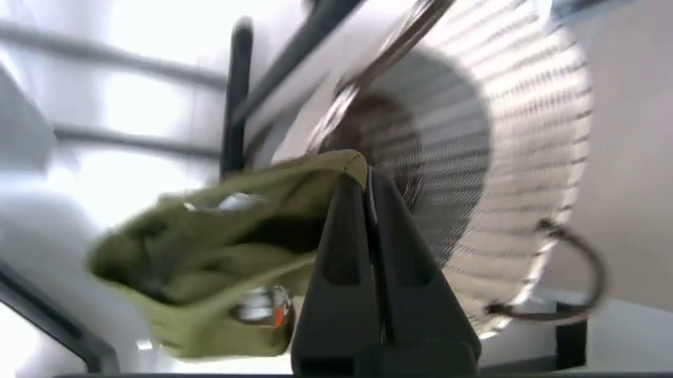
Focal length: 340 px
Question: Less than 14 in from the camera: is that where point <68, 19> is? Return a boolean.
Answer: False

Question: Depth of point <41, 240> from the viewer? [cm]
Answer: Around 55.6 cm.

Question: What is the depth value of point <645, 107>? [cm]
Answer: I'd say 83.8 cm.

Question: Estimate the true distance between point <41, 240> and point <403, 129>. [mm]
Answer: The distance is about 684 mm.

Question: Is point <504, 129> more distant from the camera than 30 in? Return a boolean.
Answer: False

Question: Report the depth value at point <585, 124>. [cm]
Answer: Looks like 46.3 cm.

